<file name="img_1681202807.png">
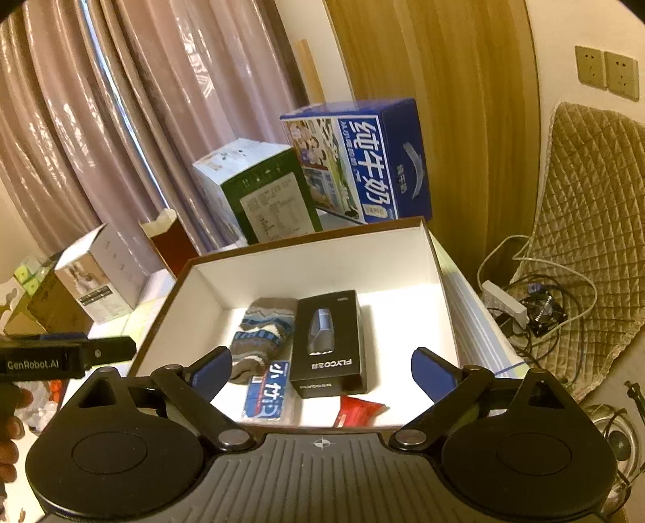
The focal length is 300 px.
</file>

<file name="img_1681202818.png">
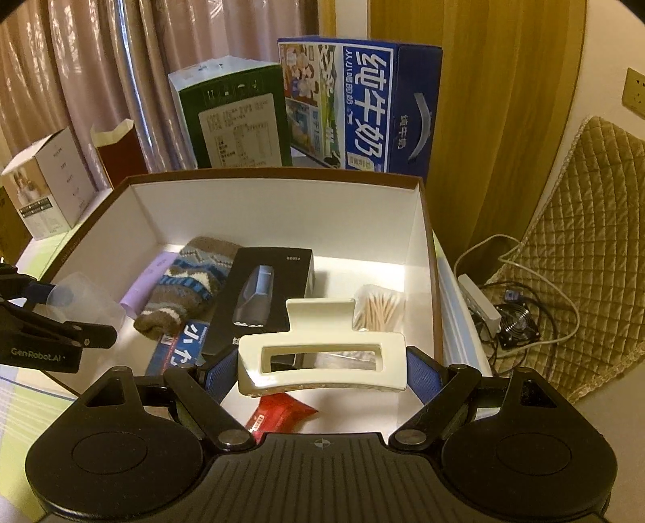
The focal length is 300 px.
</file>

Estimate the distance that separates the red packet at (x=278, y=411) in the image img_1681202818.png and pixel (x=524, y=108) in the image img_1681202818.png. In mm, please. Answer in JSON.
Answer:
{"answer_mm": 694}
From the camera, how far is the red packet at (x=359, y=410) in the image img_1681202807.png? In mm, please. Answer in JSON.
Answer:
{"answer_mm": 285}
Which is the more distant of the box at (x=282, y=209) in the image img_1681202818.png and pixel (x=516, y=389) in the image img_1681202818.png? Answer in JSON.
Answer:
{"answer": "box at (x=282, y=209) in the image img_1681202818.png"}
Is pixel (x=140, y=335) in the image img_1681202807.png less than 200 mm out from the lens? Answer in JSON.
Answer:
{"answer": false}
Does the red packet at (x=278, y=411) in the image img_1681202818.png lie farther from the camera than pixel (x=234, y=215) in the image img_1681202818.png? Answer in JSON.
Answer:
{"answer": false}
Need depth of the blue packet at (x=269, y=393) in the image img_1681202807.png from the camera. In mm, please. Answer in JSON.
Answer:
{"answer_mm": 323}
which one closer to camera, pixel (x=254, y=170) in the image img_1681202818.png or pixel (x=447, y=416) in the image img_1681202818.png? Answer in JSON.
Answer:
{"answer": "pixel (x=447, y=416) in the image img_1681202818.png"}
